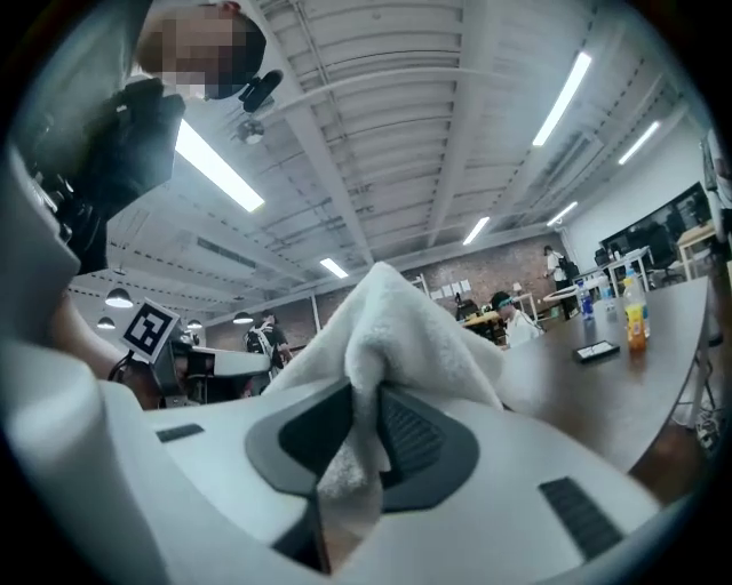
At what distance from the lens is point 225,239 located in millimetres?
2152

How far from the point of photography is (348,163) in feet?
6.098

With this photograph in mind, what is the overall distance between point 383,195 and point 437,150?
1068 mm

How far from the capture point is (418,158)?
6.368 feet

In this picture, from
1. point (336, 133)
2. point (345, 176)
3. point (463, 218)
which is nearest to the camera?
point (336, 133)

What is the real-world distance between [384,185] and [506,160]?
7.173ft

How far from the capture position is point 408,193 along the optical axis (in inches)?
104.06

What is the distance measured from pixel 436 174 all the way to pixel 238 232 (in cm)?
332.6

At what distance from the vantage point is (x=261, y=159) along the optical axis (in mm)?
1437

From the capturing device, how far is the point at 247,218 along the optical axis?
222.3 centimetres

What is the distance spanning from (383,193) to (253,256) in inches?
98.06

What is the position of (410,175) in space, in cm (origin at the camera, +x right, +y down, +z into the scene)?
(64.5, -169.1, 223.2)

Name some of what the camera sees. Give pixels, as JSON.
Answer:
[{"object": "fluffy white cloth", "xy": [394, 331]}]

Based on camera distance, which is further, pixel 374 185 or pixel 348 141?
pixel 374 185

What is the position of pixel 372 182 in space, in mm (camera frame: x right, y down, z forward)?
(86, -1553, 2250)

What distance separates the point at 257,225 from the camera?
2.445 metres

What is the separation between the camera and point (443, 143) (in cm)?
171.5

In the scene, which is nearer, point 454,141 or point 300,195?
point 454,141
